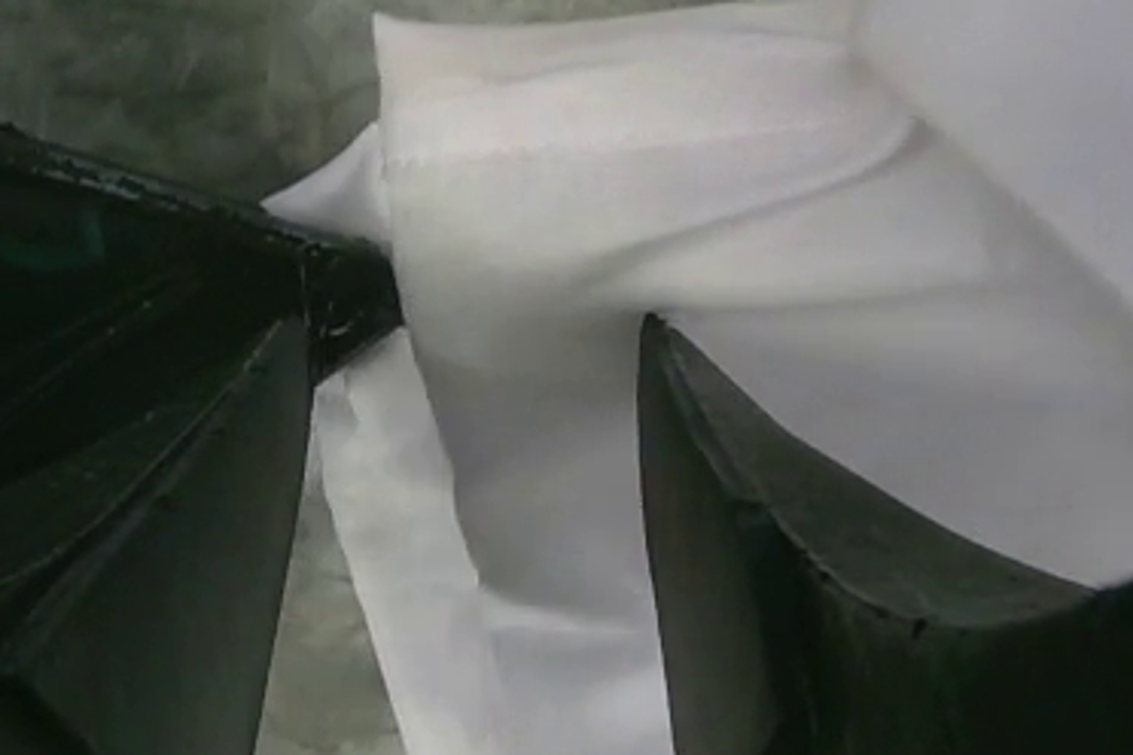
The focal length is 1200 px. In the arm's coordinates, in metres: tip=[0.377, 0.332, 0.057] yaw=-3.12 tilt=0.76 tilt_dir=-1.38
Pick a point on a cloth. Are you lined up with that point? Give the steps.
Cloth: at (1067, 208)
Where the gripper would land if lowered straight down: (488, 334)
Gap right in the picture ≈ 0.071 m
Gap up in the picture ≈ 0.019 m
Picture right, in the arm's axes = (cos(yaw), sin(yaw)) = (cos(-3.12), sin(-3.12)) = (-1.000, -0.022)
Picture up, in the arm's axes = (-sin(yaw), cos(yaw)) = (0.022, -1.000)
Move = gap right × picture right + gap up × picture up = 0.071 × (-1.000, -0.022) + 0.019 × (0.022, -1.000) = (-0.071, -0.021) m
New position = tip + move = (0.377, 0.332) + (-0.071, -0.021) = (0.306, 0.311) m
Distance to move = √((-0.071)² + (-0.021)²) = 0.074 m
Lined up (within 0.02 m)? 0.074 ≥ 0.02, so no
